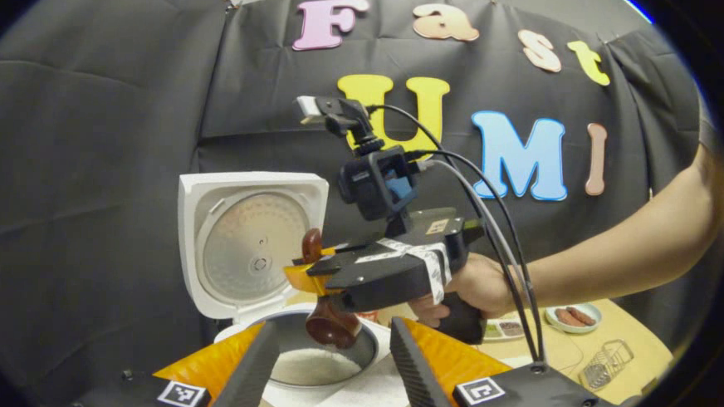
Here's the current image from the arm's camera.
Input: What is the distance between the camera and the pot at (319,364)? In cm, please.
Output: The depth is 40.7 centimeters.
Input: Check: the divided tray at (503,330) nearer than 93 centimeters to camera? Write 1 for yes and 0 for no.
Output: 1
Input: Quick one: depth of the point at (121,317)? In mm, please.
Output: 453 millimeters from the camera.
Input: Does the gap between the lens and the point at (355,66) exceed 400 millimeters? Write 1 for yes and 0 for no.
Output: 1
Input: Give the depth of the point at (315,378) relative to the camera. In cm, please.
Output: It's roughly 36.1 centimeters from the lens.
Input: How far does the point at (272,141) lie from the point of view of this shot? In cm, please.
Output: Looks like 80.2 centimeters.
